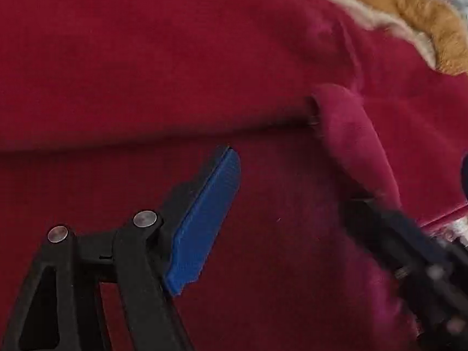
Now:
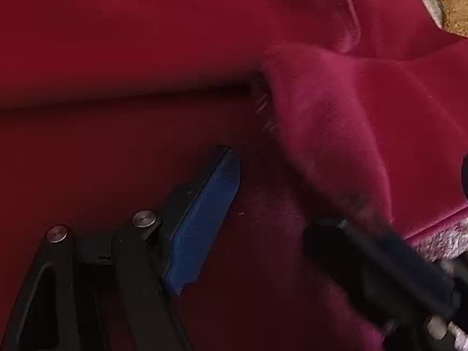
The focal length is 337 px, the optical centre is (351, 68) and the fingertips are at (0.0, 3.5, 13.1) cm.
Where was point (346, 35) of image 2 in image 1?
[353, 81]
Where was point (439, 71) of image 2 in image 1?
[433, 105]
